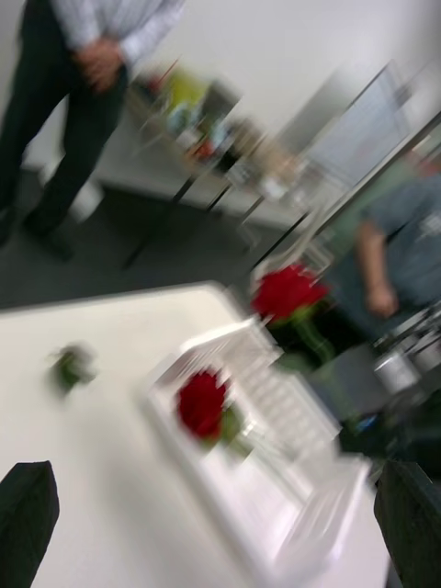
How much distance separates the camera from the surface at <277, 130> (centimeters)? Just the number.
315.4

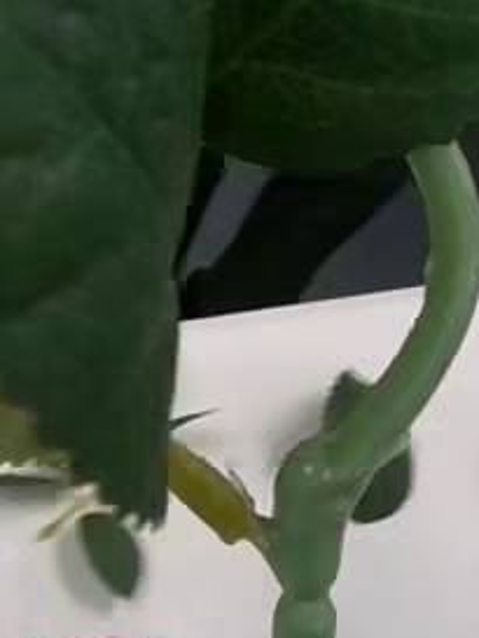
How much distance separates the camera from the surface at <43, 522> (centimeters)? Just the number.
44.3

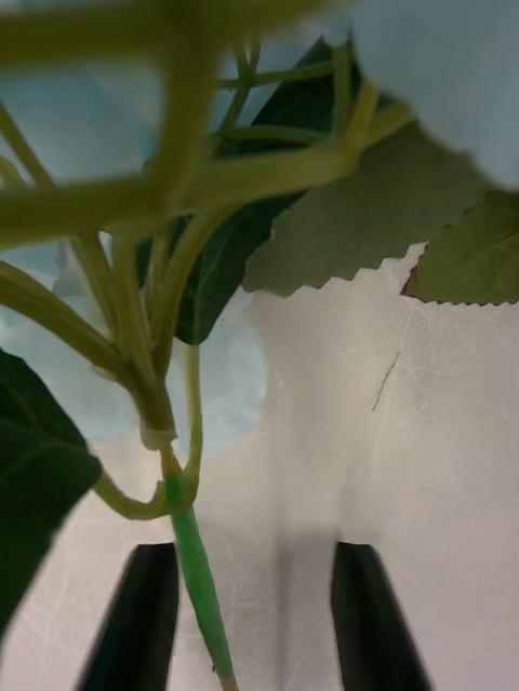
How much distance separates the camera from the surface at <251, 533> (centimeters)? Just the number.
11.5

